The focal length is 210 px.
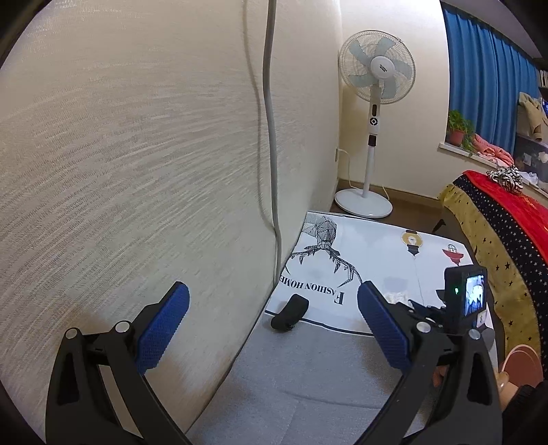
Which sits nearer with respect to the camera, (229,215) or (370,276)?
(229,215)

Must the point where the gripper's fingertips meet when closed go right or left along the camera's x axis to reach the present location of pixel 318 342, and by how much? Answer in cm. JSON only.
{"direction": "right", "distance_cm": 6.5}

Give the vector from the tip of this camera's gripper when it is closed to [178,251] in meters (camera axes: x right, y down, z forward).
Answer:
(-0.066, -0.015, 0.005)

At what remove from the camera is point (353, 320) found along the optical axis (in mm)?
302

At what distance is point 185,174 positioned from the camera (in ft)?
0.422

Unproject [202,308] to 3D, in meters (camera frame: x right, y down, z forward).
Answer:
(-0.065, 0.077, 0.173)

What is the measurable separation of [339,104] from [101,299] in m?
1.285

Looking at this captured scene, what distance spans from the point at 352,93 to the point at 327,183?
31.03 inches

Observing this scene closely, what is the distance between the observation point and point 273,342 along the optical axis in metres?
0.275

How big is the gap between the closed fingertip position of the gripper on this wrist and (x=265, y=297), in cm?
23.2

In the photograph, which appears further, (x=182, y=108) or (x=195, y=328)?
(x=195, y=328)

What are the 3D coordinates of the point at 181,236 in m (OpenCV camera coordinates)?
(-0.065, 0.009, 0.136)

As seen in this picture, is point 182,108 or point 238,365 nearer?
point 182,108

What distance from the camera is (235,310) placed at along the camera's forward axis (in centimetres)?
24.1

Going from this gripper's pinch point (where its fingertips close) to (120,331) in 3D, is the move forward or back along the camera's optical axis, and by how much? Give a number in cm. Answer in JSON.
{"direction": "back", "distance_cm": 7.2}

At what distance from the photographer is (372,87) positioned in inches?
34.81

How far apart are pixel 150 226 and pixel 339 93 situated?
125.7 cm

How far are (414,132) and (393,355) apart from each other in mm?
1546

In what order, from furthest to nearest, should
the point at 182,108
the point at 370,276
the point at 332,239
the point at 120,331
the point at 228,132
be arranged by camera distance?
the point at 332,239 → the point at 370,276 → the point at 228,132 → the point at 182,108 → the point at 120,331

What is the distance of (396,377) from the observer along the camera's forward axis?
0.669 feet

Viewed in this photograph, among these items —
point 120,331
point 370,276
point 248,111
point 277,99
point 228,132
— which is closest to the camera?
point 120,331

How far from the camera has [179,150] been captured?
0.390 feet

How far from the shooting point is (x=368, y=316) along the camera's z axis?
9.1cm

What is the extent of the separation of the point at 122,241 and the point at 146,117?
68mm

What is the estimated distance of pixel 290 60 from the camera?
24.9cm

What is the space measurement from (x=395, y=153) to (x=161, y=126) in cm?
153.4

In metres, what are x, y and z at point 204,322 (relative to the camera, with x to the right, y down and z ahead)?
(-0.067, 0.094, 0.177)
